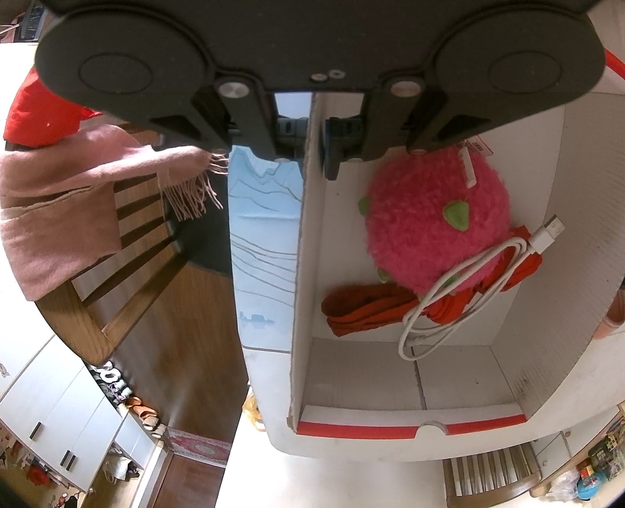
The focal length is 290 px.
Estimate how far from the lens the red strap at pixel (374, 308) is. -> about 0.217 m
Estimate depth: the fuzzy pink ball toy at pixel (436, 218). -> about 0.137 m
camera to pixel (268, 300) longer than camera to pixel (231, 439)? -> no
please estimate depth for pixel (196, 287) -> about 1.158 m
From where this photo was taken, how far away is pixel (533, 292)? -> about 0.211 m
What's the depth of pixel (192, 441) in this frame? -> about 1.860 m
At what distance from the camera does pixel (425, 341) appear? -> about 0.259 m
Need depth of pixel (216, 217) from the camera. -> about 0.581 m
